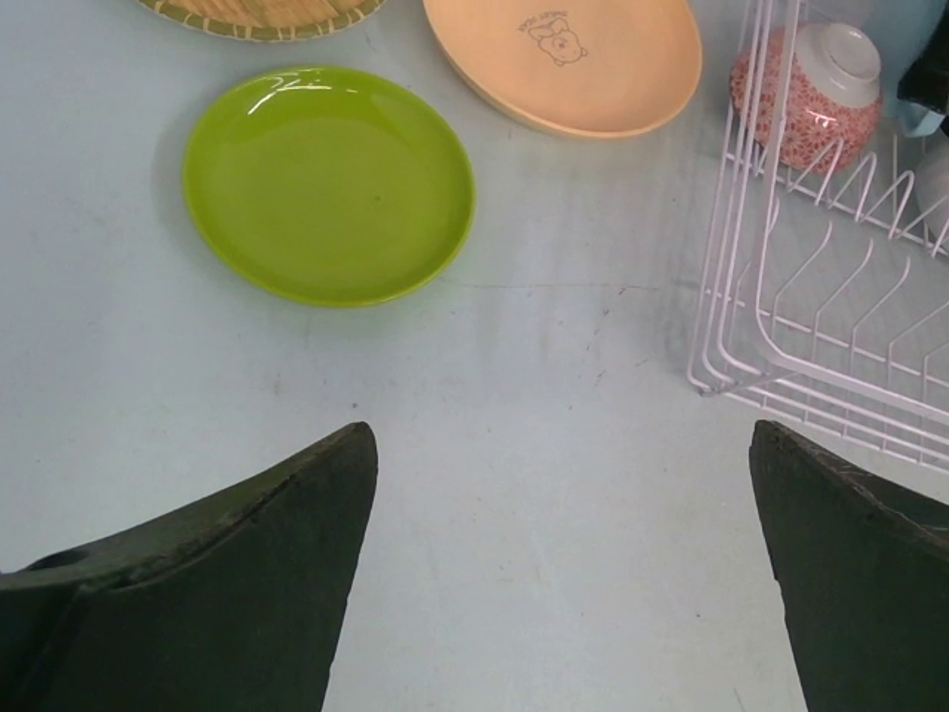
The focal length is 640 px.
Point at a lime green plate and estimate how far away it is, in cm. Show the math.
Pixel: (328, 184)
Opposite edges: (184, 186), (473, 186)
Apparent size = 473 - 184 = 289 px
Real size ≈ 14.9 cm
Depth = focal length · real size / apparent size = 640 · 14.9 / 289 = 33.0 cm
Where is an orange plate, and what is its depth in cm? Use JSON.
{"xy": [586, 66], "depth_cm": 44.8}
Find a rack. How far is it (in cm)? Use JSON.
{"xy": [930, 359], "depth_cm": 47.0}
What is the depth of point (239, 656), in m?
0.09
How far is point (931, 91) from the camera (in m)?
0.44
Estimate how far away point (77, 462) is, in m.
0.28
